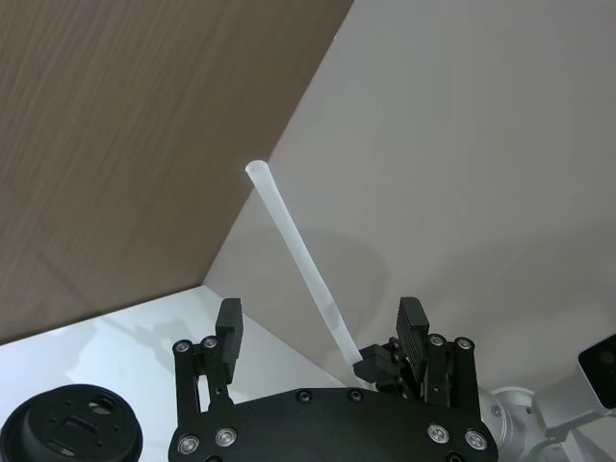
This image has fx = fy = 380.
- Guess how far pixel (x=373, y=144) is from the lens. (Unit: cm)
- 69.5 cm from the camera.
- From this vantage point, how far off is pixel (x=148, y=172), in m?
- Looks like 0.477 m.
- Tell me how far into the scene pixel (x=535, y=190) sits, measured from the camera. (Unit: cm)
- Pixel (x=535, y=190) sits about 62.5 cm away.
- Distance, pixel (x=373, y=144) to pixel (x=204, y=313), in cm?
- 44.5 cm
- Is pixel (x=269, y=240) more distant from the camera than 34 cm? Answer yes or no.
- yes
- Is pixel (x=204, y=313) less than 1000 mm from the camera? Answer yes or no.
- yes
